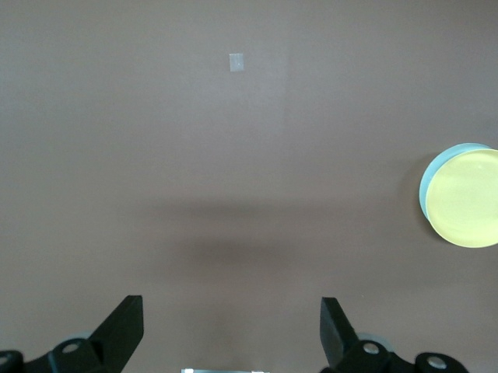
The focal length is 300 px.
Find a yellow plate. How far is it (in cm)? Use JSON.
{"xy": [462, 190], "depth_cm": 57.3}
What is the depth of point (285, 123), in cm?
55.9
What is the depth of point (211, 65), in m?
0.539
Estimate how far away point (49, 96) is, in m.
0.545
